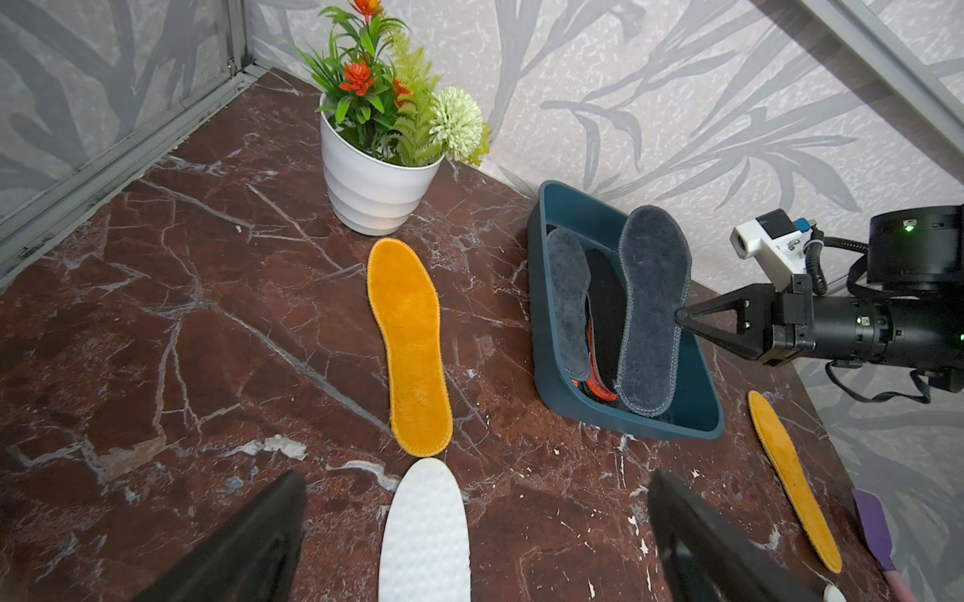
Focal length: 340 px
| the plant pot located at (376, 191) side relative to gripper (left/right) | Left |
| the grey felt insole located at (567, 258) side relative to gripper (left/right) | Right |
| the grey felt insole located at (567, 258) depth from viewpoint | 0.50 metres |
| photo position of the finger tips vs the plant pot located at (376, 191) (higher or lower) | Lower |
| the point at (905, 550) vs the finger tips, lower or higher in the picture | Lower |
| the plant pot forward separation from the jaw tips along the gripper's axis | 0.29 metres |
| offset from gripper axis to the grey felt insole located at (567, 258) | Right 0.13 metres, down 0.09 metres |
